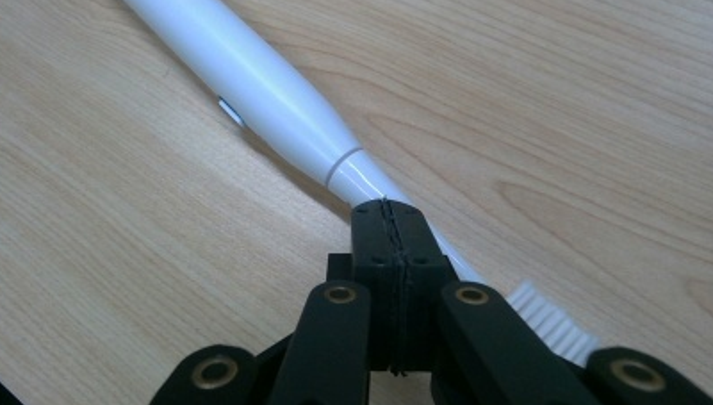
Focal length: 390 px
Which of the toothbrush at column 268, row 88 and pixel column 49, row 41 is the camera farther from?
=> pixel column 49, row 41
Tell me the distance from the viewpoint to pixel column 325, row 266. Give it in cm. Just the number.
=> 12.1
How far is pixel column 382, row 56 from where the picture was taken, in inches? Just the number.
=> 5.8
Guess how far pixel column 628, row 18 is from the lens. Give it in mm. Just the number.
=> 147
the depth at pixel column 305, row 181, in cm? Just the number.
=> 13.1
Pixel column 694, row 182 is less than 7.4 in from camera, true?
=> Yes
